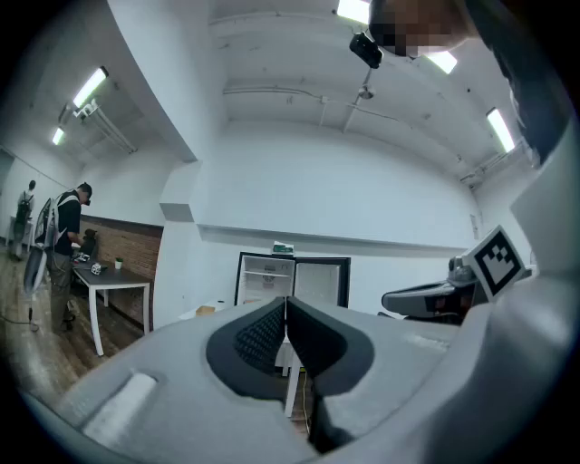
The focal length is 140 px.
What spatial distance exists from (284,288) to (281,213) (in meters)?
0.697

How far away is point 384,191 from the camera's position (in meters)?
1.490

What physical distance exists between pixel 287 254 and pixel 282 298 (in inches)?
36.26

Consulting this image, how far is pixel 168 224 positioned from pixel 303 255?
1512mm

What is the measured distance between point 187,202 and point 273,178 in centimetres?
90.3

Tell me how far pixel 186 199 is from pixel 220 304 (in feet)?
3.424

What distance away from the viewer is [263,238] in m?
1.410

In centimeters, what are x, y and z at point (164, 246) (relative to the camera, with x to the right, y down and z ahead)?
(-133.0, 16.4, 115.5)

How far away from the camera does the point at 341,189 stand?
1.440m

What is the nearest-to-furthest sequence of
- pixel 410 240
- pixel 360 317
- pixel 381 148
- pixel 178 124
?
pixel 360 317
pixel 178 124
pixel 410 240
pixel 381 148

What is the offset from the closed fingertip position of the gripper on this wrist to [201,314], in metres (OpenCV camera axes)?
(-0.604, 0.515, 0.641)

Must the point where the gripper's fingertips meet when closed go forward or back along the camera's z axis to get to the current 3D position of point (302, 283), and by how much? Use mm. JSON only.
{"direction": "forward", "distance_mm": 703}

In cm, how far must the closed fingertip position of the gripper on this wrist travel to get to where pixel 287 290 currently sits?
109.4

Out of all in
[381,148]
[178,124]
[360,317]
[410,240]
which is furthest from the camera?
[381,148]

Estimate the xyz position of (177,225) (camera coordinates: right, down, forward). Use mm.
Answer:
(-1193, -58, 1217)

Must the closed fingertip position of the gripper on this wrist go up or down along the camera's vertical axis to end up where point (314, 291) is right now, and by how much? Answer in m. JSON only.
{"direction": "down", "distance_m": 0.281}

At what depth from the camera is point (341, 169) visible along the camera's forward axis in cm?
151.6

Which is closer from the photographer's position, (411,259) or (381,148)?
(411,259)

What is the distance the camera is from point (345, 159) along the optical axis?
5.137 feet

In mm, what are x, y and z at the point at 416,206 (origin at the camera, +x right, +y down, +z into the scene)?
(1769, -342, 1486)

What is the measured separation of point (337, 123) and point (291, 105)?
0.721m

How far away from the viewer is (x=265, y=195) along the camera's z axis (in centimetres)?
136.3

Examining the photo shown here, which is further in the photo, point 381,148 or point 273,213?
point 381,148

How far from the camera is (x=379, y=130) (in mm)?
1616

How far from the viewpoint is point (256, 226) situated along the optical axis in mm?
1278

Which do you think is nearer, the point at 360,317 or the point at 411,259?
the point at 360,317

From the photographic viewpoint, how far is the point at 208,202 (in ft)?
4.309
